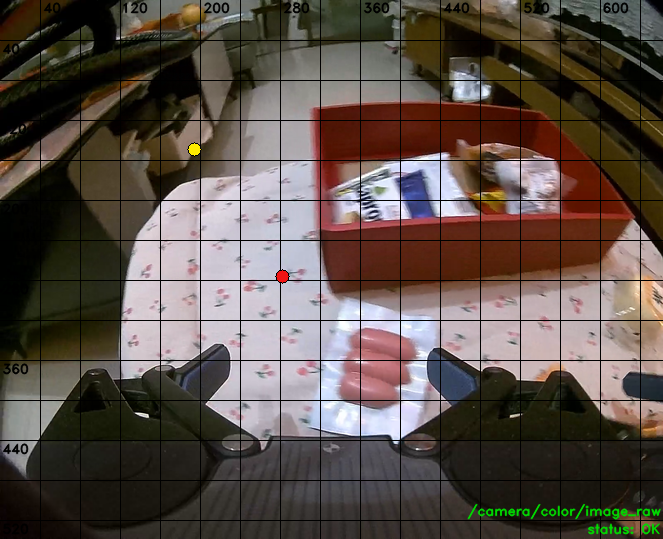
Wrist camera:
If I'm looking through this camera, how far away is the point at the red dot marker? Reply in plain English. The depth is 0.255 m.
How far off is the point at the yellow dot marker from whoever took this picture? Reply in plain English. Close to 0.724 m.
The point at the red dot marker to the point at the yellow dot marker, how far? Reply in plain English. Straight line: 0.669 m.
